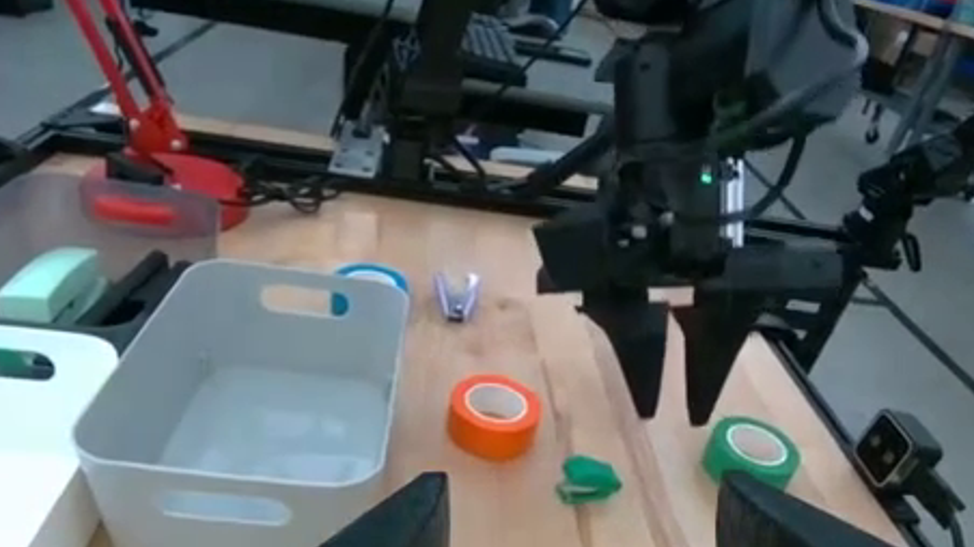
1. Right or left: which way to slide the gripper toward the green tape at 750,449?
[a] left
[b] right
b
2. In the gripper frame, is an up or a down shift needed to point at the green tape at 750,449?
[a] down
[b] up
a
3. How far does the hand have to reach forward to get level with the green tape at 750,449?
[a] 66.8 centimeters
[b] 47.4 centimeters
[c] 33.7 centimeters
c
